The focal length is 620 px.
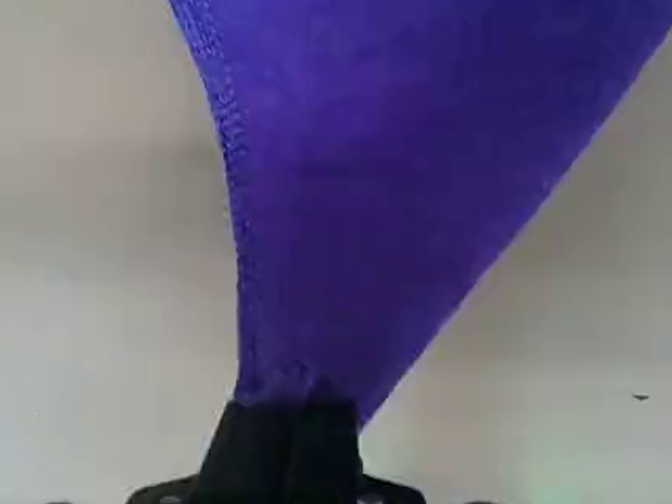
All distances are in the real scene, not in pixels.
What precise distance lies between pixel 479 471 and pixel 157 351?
0.201 m

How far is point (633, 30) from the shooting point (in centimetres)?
19.5

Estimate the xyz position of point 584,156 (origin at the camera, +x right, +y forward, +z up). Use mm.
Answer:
(91, 225, 35)

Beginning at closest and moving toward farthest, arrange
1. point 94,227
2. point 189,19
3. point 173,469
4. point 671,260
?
point 189,19 → point 671,260 → point 94,227 → point 173,469

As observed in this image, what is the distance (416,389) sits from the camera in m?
0.325

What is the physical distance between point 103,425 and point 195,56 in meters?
0.270

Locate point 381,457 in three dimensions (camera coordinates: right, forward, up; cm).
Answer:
(2.7, 37.1, -12.4)

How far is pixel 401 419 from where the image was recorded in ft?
1.127

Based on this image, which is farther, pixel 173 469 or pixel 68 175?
pixel 173 469

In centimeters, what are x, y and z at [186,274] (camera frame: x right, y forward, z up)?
(-7.1, 29.1, -1.1)

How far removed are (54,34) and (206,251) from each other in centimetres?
10.8

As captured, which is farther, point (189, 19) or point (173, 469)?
point (173, 469)

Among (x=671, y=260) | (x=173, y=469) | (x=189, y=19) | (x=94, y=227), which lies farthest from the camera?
(x=173, y=469)

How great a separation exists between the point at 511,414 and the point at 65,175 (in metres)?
0.251

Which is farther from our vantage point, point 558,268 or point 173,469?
point 173,469

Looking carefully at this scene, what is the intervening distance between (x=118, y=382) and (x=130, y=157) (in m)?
0.161

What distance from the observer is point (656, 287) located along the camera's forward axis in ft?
0.856

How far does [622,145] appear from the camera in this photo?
0.220 metres

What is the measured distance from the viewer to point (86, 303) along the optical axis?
1.025ft

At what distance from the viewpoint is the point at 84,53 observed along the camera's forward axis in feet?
0.727

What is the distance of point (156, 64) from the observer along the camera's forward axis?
0.725ft

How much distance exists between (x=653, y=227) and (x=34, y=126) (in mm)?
251

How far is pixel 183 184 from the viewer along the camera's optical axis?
0.839 feet
